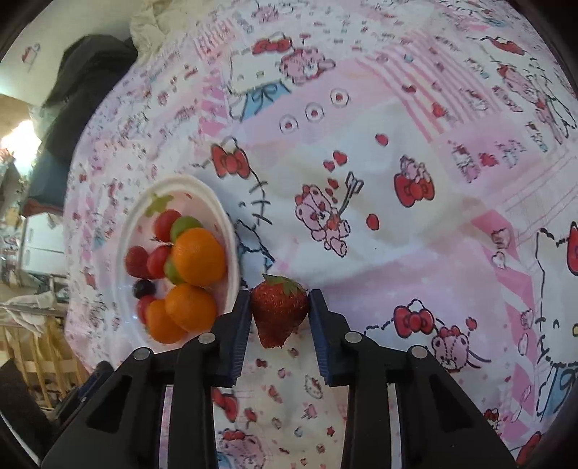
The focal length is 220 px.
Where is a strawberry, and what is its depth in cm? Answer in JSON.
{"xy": [280, 303], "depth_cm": 10.4}
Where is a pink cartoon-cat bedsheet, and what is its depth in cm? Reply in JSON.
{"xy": [386, 155], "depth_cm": 11.8}
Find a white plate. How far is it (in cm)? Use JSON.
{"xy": [195, 199], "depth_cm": 19.2}
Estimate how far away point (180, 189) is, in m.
0.20
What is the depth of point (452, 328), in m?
0.09
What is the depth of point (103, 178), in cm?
31.5
